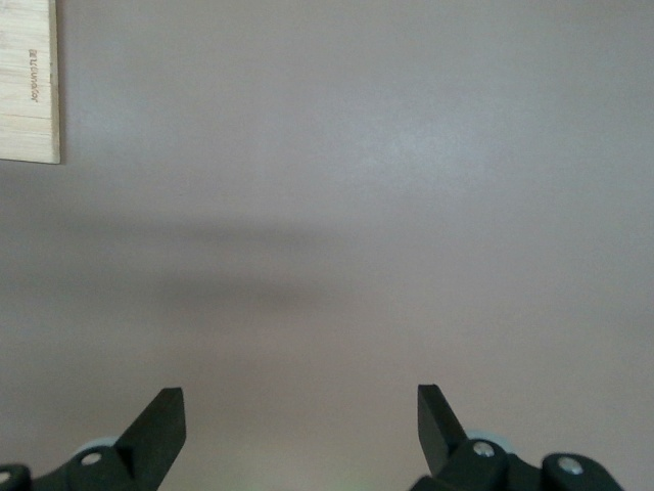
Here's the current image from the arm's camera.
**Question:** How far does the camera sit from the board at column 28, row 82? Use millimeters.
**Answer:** 562 mm

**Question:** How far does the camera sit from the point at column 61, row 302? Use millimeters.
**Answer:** 626 mm

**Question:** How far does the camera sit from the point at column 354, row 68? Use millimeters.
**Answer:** 553 mm

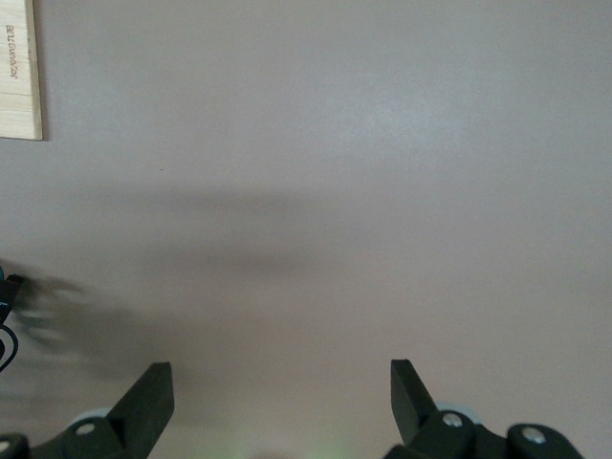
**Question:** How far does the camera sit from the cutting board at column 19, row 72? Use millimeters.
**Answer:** 534 mm

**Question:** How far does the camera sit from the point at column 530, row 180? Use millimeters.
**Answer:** 541 mm

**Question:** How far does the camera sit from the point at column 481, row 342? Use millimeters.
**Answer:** 596 mm

